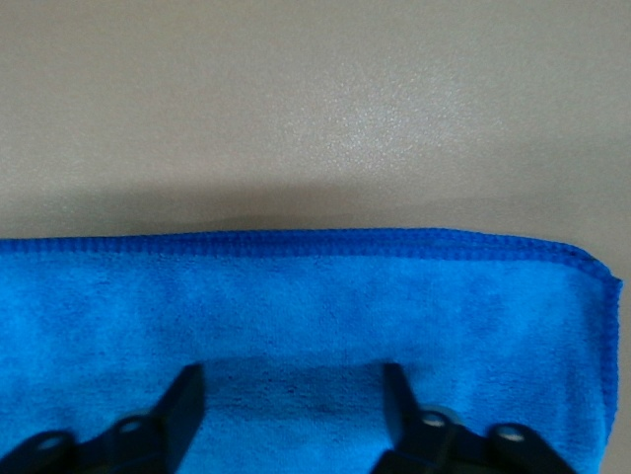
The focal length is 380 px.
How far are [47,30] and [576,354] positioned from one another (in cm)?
22.6

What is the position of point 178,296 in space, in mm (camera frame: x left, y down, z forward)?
(52, 22, 143)

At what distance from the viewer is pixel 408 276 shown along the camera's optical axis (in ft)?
0.467

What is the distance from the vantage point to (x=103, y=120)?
0.137 m

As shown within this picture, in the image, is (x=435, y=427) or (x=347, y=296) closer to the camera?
(x=435, y=427)

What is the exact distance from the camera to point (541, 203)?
0.470ft

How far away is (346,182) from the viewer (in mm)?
141

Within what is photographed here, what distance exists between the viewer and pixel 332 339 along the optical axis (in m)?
0.145

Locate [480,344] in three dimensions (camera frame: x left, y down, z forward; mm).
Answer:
(-63, 41, 146)

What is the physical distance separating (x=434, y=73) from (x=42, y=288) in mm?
164

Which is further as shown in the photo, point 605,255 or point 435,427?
point 605,255

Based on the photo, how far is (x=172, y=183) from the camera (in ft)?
0.461

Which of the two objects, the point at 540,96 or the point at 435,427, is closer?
the point at 435,427

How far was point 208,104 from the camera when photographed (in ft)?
0.449

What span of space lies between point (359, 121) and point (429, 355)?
0.301 feet

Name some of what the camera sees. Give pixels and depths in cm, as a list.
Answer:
- towel [315,307]: 14.4 cm

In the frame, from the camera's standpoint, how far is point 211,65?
0.441 ft

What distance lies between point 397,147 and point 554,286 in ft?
0.261
